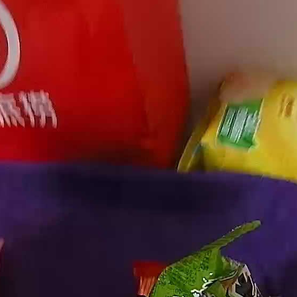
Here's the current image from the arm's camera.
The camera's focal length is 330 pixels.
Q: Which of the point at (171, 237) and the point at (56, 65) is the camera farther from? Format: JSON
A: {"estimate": "point at (171, 237)"}
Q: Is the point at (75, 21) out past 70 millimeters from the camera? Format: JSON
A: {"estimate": true}
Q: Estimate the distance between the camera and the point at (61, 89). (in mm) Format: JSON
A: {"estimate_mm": 200}
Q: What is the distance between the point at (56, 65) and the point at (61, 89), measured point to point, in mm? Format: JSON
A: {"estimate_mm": 19}
